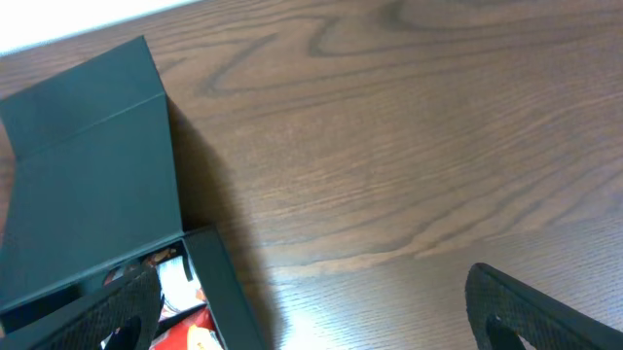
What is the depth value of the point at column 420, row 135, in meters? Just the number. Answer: 0.355
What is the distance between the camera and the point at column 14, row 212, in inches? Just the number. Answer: 13.9
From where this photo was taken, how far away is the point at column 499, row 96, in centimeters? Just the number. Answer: 35.0
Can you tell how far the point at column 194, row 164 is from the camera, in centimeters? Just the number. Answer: 37.0
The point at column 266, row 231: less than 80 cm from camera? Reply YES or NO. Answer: YES
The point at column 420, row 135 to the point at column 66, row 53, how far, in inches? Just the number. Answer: 17.2
